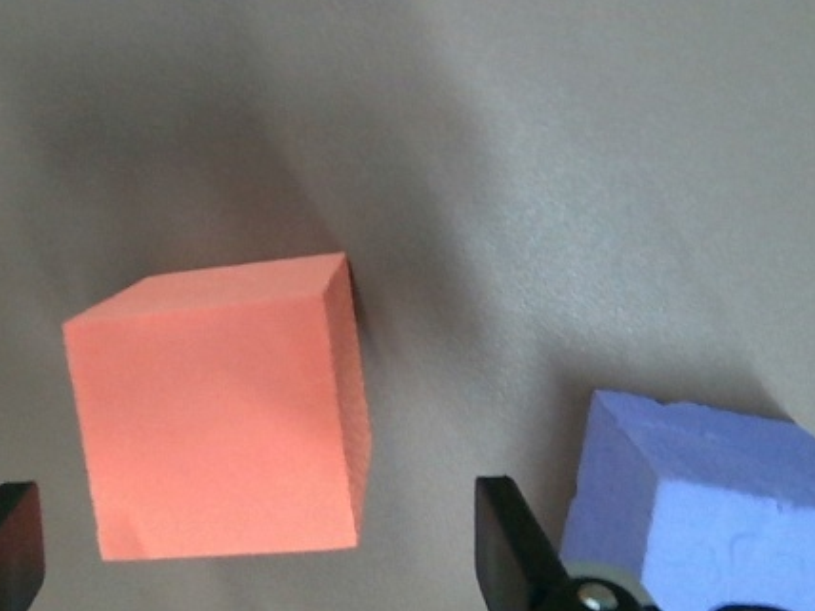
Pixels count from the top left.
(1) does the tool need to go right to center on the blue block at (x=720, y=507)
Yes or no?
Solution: Yes
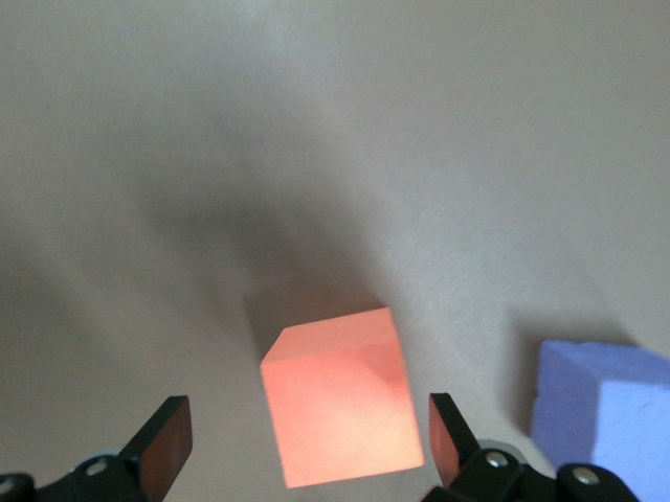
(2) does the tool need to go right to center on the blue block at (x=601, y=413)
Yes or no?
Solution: Yes
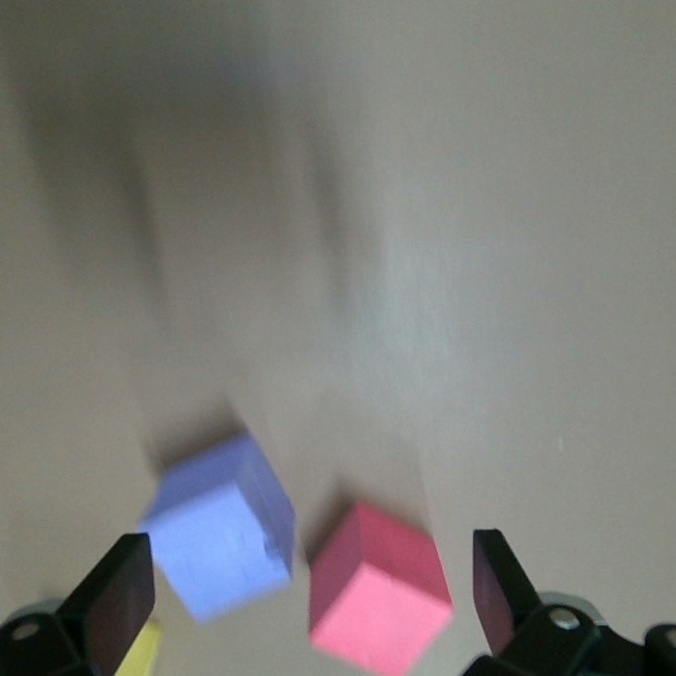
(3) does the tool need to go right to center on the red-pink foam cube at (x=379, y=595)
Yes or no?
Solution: Yes
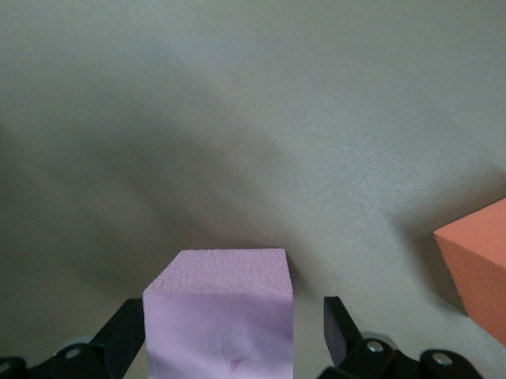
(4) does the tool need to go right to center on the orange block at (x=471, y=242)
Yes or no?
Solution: Yes
